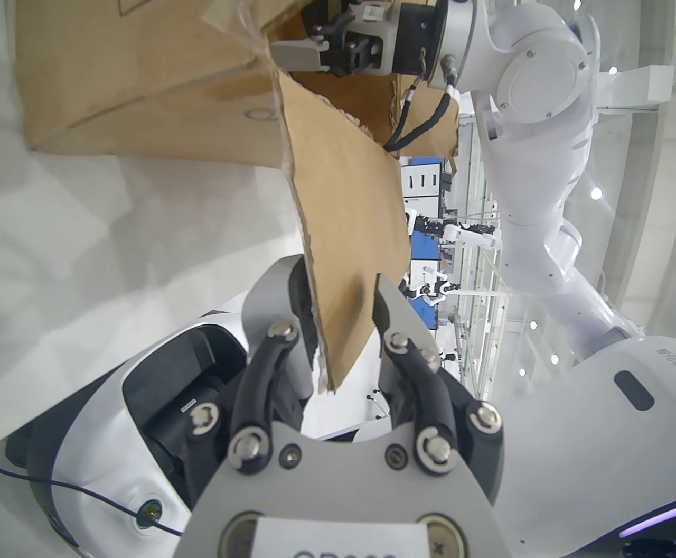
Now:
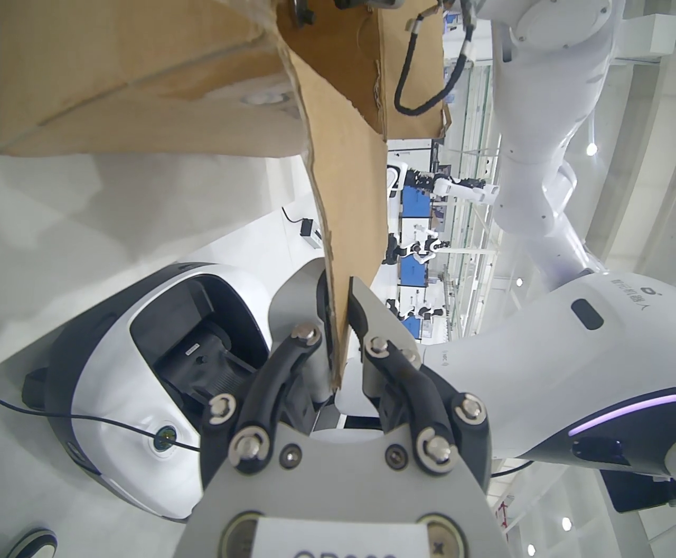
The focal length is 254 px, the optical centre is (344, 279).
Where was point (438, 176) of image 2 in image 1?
[447, 222]
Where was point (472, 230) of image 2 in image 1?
[481, 272]
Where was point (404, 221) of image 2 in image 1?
[413, 262]
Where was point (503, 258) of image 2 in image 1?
[515, 300]
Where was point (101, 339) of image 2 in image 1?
[91, 396]
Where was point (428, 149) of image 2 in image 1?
[435, 196]
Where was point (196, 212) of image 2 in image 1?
[201, 277]
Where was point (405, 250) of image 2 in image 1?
[415, 292]
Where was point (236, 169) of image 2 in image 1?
[248, 229]
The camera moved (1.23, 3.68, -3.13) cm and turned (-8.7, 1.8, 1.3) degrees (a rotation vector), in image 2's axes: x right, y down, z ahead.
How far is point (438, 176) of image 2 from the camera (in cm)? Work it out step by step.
In image 1: (447, 222)
Lens distortion: small
Without the rotation = (447, 222) rotated by (8.7, -1.8, -1.3) degrees = (441, 178)
Disparity in x = 441 - 438 = 3 px, too small to triangulate
Depth by eye ≈ 216.7 cm
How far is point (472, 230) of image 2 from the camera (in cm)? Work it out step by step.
In image 1: (481, 272)
Lens distortion: small
Without the rotation = (481, 272) rotated by (8.7, -1.8, -1.3) degrees = (472, 230)
Disparity in x = 472 - 472 = 0 px, too small to triangulate
Depth by eye ≈ 642.3 cm
